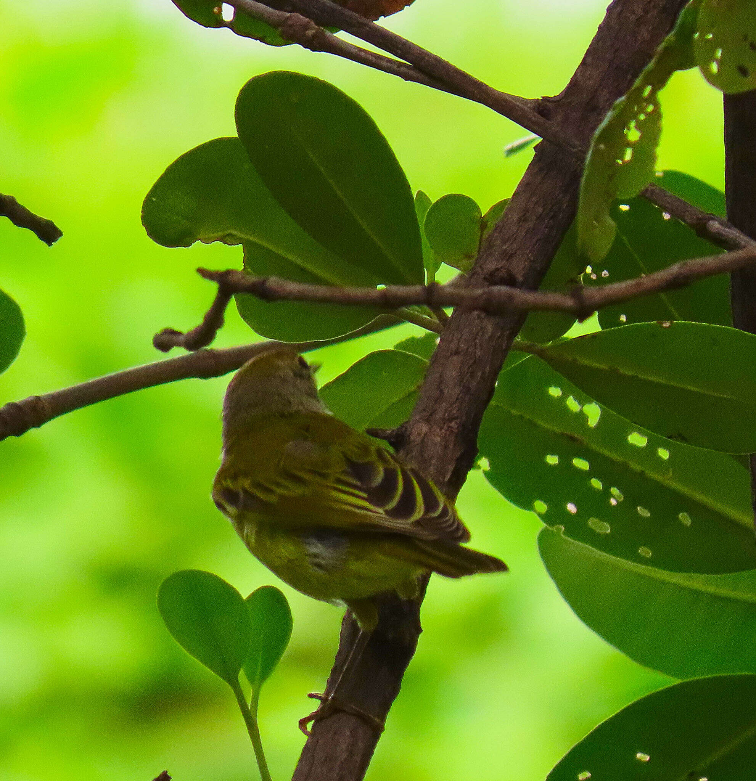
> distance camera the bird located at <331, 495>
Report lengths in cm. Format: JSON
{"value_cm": 46.4}
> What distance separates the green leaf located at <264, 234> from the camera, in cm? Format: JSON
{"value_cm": 42.4}
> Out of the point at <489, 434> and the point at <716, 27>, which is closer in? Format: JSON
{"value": "point at <716, 27>"}
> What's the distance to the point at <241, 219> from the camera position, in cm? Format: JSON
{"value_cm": 42.3}
